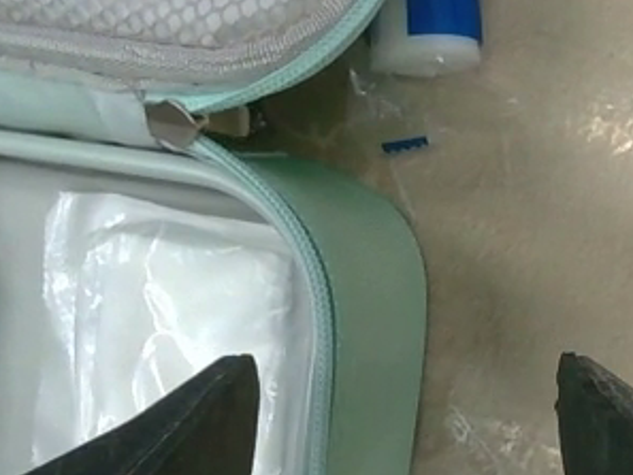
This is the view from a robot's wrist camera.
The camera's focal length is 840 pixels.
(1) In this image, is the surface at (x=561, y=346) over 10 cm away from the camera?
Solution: yes
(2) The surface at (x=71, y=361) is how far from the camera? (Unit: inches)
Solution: 10.7 in
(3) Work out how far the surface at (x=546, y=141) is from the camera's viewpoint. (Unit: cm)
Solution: 23.2 cm
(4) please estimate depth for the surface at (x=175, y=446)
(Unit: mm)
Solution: 101 mm
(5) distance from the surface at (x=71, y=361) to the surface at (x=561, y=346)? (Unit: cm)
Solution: 15.1 cm
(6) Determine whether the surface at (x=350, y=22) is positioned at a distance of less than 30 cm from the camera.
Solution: yes
